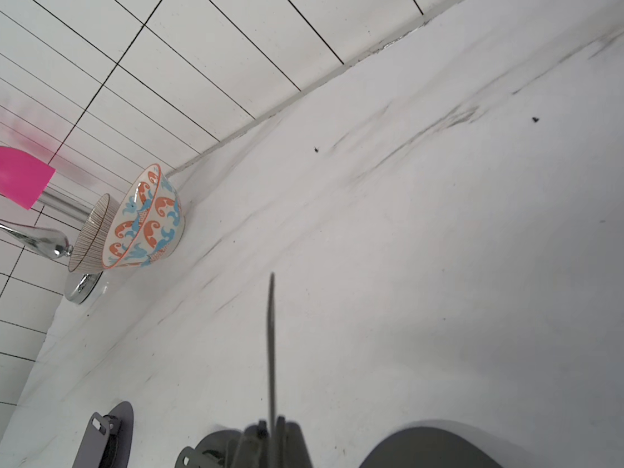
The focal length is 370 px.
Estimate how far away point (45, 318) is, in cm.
81.5
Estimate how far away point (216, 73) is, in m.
0.41
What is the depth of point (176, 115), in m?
0.49
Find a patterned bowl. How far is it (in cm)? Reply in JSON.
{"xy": [147, 223], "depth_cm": 37.6}
